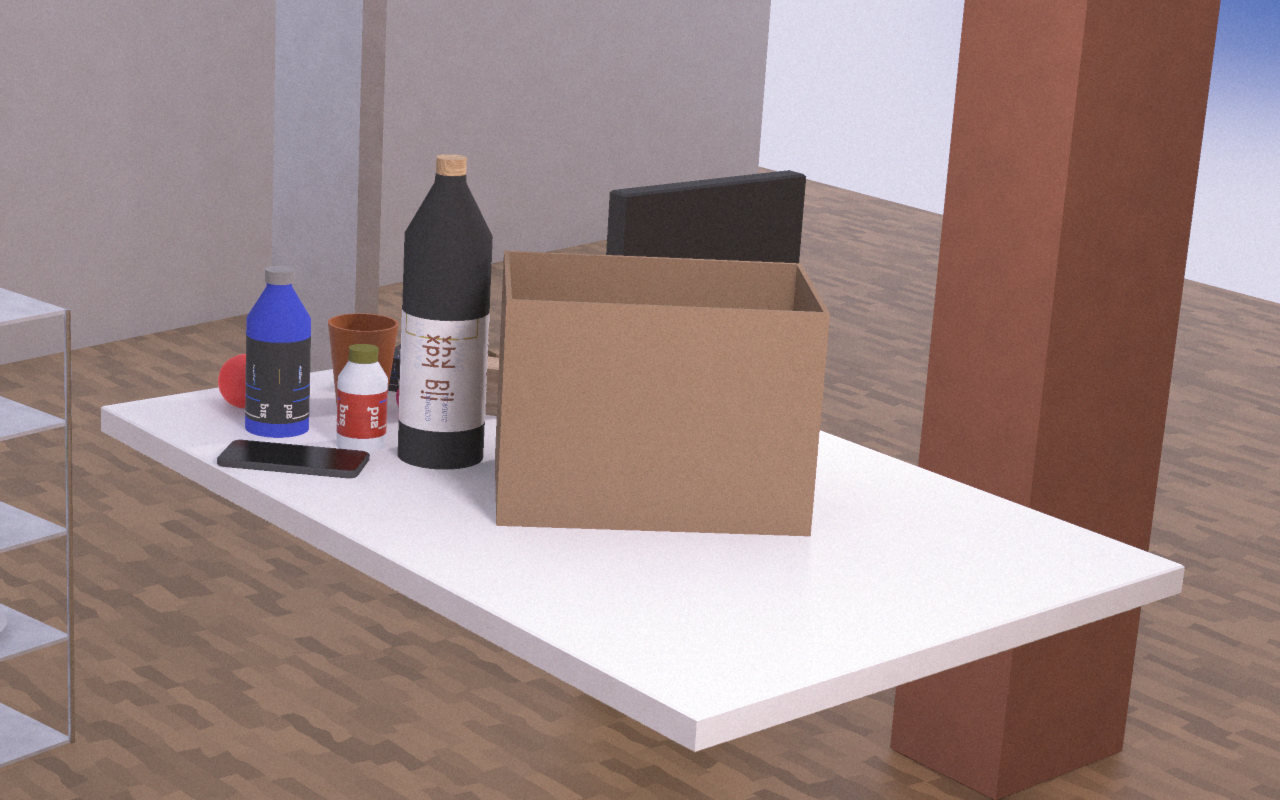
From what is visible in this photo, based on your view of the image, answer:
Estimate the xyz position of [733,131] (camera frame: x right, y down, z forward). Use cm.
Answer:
(30.5, -87.5, 752.7)

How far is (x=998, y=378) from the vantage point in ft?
11.209

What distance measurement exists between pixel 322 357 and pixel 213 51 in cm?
150.5

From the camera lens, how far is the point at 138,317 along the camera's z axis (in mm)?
5754

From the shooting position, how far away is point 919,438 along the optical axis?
17.510 ft

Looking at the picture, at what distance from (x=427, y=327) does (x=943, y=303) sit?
1365mm

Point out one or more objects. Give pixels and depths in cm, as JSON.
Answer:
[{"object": "bottle", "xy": [445, 325], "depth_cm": 228.6}]

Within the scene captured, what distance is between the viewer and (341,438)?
2.369m

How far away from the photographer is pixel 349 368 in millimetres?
2353

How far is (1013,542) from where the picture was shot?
222.3 cm

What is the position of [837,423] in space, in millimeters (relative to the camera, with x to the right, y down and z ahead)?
(463, 55, 5412)

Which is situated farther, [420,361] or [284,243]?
[284,243]

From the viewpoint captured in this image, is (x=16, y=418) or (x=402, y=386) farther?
(x=16, y=418)

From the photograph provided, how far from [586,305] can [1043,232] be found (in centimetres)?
135.3

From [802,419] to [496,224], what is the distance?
15.154ft

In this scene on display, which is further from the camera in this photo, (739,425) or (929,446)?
(929,446)

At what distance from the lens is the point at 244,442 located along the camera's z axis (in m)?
2.348

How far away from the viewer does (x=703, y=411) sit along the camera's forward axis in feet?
7.090
